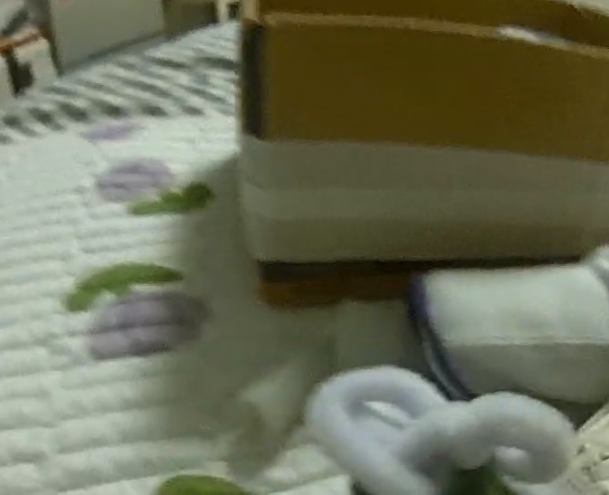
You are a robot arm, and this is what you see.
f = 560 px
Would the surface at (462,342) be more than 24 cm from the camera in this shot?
nope
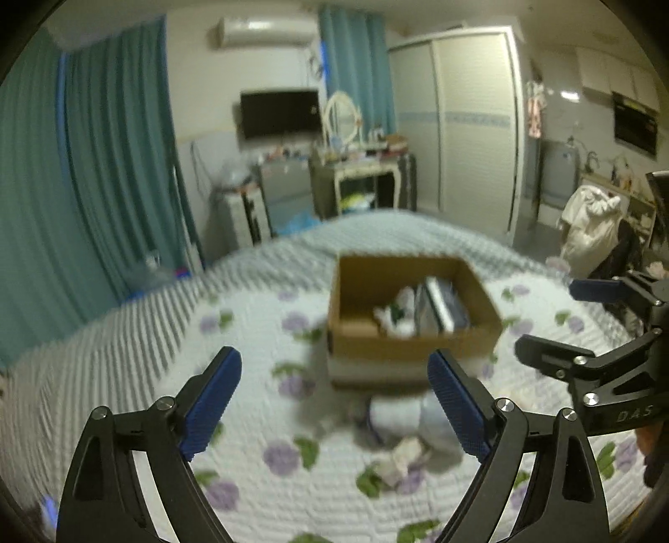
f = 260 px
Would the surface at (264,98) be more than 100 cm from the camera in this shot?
yep
